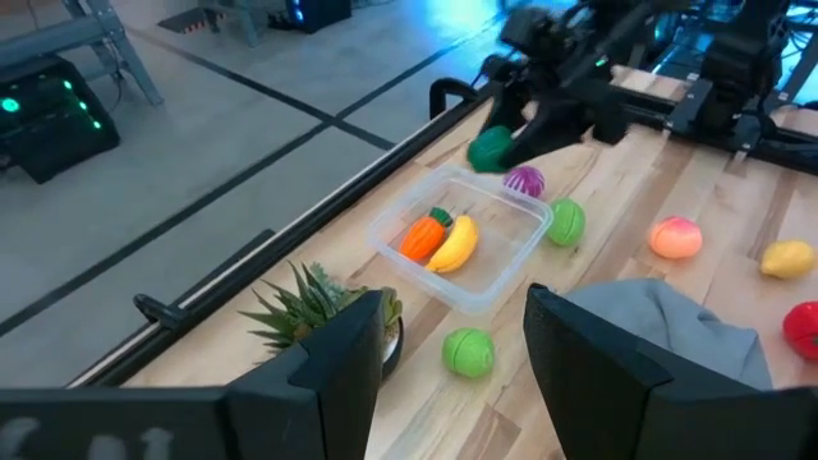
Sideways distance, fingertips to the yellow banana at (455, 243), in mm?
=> 40 mm to the right
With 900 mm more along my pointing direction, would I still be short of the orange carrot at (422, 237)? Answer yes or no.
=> no
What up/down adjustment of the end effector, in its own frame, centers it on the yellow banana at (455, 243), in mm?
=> 128 mm down
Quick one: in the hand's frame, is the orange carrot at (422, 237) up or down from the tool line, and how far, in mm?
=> 123 mm down
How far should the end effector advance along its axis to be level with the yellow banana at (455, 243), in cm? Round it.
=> 38 cm
